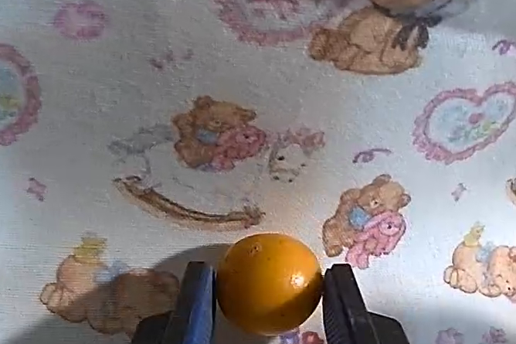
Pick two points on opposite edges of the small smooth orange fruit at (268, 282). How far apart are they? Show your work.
True size ≈ 2.6 cm
Edges: (268, 233), (268, 335)
Size in the image = 335 − 233 = 102 px
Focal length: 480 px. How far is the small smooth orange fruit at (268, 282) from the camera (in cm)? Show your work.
Distance = focal length × true size / size in the image = 480 × 2.6 / 102 = 12.2 cm
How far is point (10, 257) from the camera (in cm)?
12.1
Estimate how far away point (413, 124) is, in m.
0.123
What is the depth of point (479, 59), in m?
0.110
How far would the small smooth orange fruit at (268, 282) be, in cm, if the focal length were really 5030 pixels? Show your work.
Distance = focal length × true size / size in the image = 5030 × 2.6 / 102 = 128.2 cm
